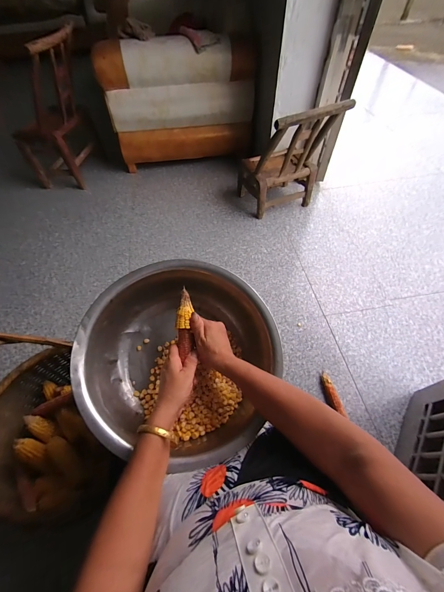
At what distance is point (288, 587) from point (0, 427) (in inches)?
28.96

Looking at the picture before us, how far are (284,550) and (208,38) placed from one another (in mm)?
1598

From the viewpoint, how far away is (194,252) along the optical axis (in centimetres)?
120.0

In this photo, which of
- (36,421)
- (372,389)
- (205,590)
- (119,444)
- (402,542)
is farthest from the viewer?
(372,389)

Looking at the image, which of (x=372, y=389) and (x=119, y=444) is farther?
(x=372, y=389)

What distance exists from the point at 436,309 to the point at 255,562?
114.5 cm

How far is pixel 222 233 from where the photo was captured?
1263 mm

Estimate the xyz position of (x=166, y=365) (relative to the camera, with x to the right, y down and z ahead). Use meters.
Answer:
(-0.090, 0.113, 0.414)

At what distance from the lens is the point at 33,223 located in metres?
1.28

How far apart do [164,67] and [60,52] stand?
1.396 feet

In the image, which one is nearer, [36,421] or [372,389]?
[36,421]

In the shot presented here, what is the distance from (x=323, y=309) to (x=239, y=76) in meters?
1.27

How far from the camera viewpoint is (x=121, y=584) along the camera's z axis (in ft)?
0.84

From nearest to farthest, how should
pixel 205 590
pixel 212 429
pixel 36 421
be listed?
pixel 205 590 < pixel 212 429 < pixel 36 421

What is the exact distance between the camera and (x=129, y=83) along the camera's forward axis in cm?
118.4

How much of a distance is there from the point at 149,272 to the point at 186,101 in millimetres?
1212

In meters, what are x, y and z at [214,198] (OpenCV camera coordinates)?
(-0.040, -0.530, 1.402)

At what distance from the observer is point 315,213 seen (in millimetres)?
1323

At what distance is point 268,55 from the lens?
3.575ft

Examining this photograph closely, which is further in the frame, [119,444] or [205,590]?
[119,444]

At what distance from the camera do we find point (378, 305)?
101.7 centimetres

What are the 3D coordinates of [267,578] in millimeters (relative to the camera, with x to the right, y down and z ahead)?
(34, 212, 190)

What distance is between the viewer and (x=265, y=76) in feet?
3.83
